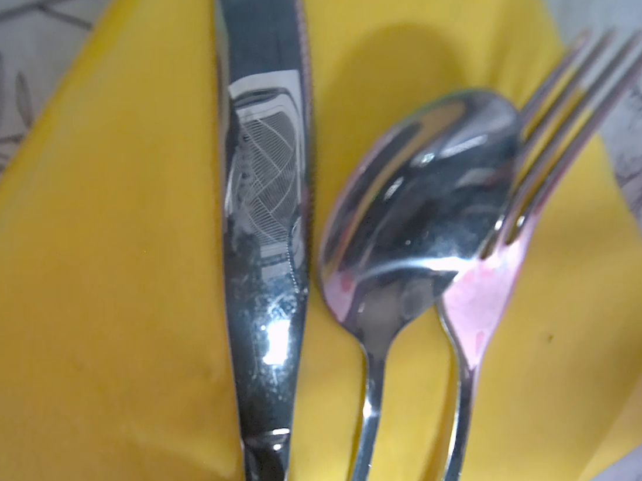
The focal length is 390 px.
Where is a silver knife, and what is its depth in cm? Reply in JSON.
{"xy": [260, 17], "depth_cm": 5.4}
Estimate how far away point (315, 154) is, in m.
0.064
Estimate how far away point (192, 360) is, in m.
0.075
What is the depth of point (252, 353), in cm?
7.5
